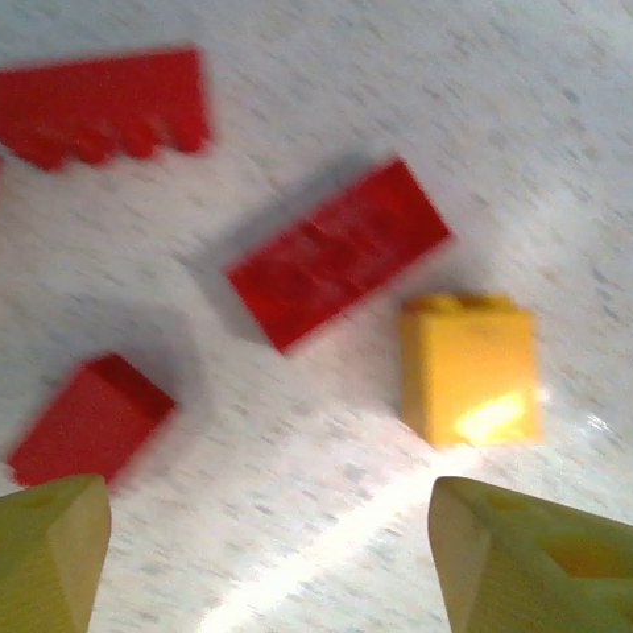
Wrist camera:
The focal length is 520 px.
Q1. Whats the length of the red lego at 369,234
a. 0.124 meters b. 0.247 meters c. 0.062 meters d. 0.490 meters
A1. c.

Q2. Quick check: width of the red lego at 369,234?
a. 0.029 meters b. 0.014 meters c. 0.007 meters
A2. a.

Q3. Say the depth of the red lego at 369,234.
a. 0.155 meters b. 0.036 meters c. 0.075 meters
A3. a.

Q4. Camera distance of the yellow lego at 468,369?
a. 0.145 meters b. 0.082 meters c. 0.257 meters
A4. a.

